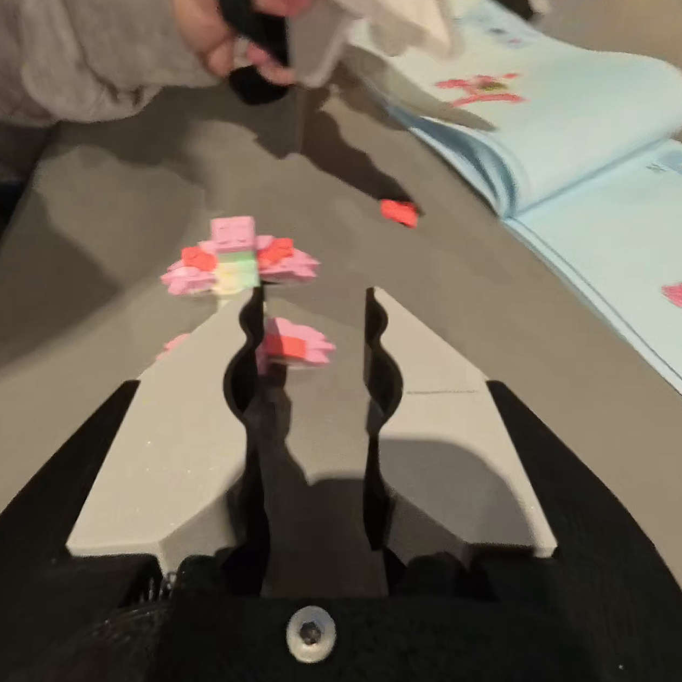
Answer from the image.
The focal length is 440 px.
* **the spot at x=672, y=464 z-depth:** 0.174 metres
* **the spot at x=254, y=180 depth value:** 0.229 metres
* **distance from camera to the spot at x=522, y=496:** 0.072 metres
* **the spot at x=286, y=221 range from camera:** 0.217 metres
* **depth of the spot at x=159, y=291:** 0.193 metres
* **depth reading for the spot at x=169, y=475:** 0.073 metres
